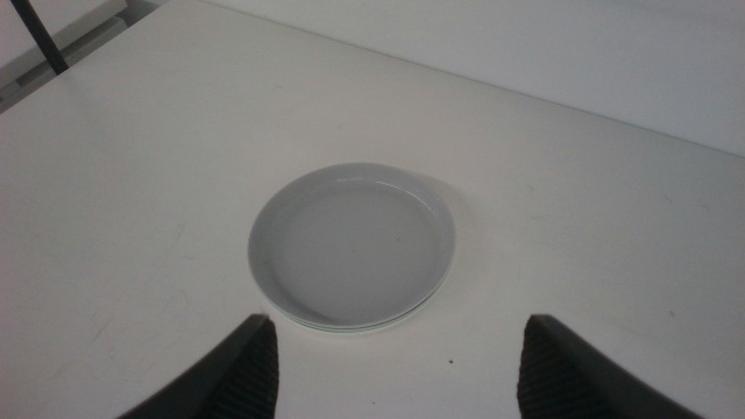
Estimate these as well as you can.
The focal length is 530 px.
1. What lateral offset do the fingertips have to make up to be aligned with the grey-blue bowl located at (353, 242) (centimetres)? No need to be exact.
Close to 3 centimetres left.
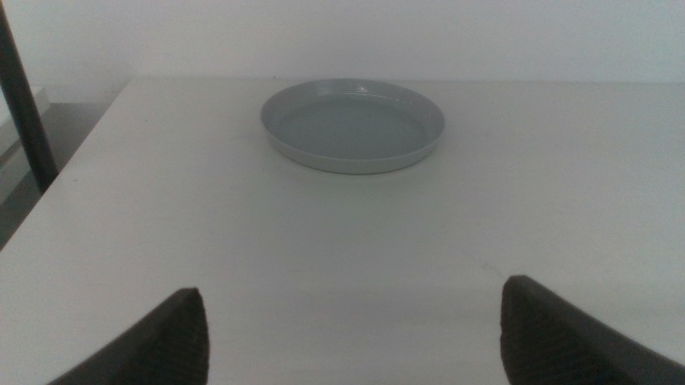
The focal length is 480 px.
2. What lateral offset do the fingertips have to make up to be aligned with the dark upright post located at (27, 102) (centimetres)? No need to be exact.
Close to 25 centimetres left.
